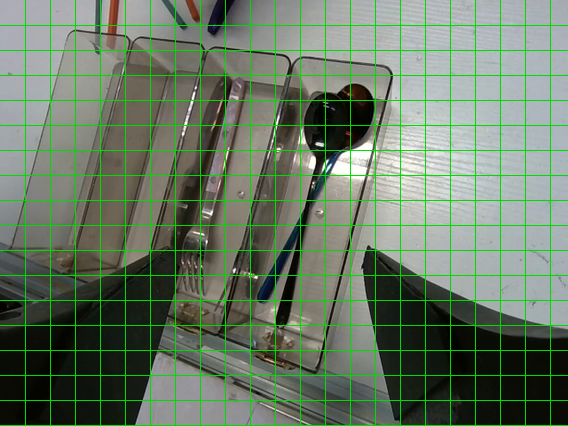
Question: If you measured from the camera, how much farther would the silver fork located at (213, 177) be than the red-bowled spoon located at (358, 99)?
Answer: approx. 4.7 cm

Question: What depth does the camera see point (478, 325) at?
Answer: approx. 6.9 cm

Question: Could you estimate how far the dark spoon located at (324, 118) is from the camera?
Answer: approx. 29.0 cm

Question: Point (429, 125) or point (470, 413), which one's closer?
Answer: point (470, 413)

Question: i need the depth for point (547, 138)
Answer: approx. 26.8 cm

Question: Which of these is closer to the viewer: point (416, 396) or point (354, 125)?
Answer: point (416, 396)

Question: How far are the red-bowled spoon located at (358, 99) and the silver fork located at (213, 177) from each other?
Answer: approx. 14.9 cm

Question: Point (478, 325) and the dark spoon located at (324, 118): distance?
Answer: approx. 24.4 cm

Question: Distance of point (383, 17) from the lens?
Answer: approx. 31.3 cm

